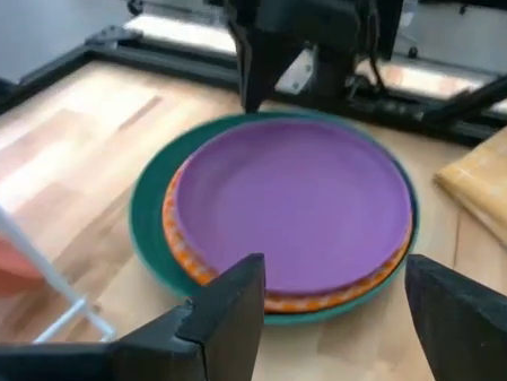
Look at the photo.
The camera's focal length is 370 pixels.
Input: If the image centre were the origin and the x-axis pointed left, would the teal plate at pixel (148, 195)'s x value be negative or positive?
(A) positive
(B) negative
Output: A
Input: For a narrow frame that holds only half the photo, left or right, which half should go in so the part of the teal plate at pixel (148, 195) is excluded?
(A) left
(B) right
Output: B
